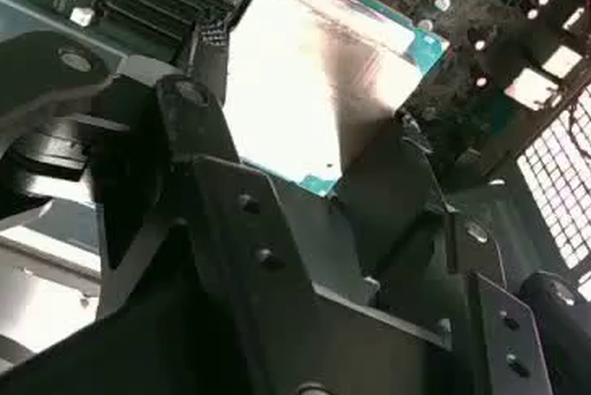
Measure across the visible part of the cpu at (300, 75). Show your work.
True size ≈ 4.1 cm
Edges: (228, 34), (380, 120)
Apparent size = sqrt((380 - 228)^2 + (120 - 34)^2) = 175 px
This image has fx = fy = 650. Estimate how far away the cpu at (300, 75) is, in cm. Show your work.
Distance = focal length * true size / apparent size = 650 * 4.1 / 175 = 15.2 cm
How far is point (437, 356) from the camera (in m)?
0.088
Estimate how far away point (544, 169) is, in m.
0.306
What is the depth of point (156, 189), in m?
0.100
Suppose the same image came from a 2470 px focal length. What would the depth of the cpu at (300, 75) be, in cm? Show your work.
Distance = focal length * true size / apparent size = 2470 * 4.1 / 175 = 57.9 cm
